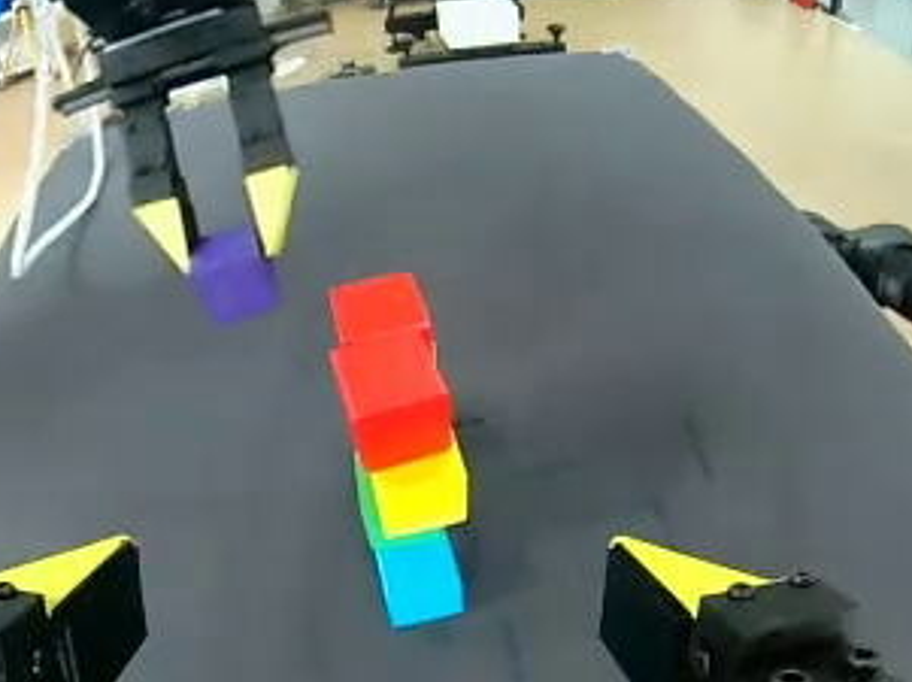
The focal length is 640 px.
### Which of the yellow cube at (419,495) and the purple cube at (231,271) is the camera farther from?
The purple cube

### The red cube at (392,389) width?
30 mm

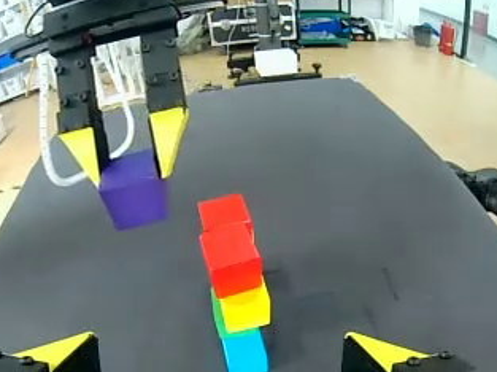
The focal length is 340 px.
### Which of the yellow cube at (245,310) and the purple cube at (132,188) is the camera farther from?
The yellow cube

